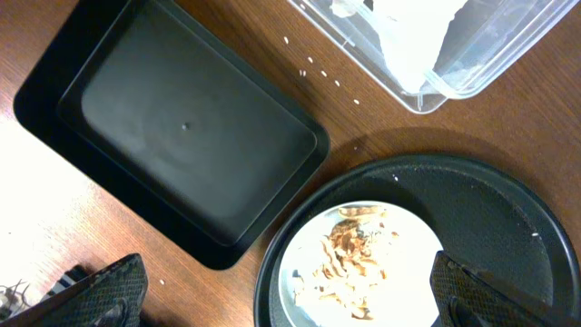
Is the black tray at (142, 99) beyond where the jaws end up after a 100 mm advance along their pointing direction?
yep
From the jaws, how far left or right is the black tray at (142, 99)?
left by 164 mm
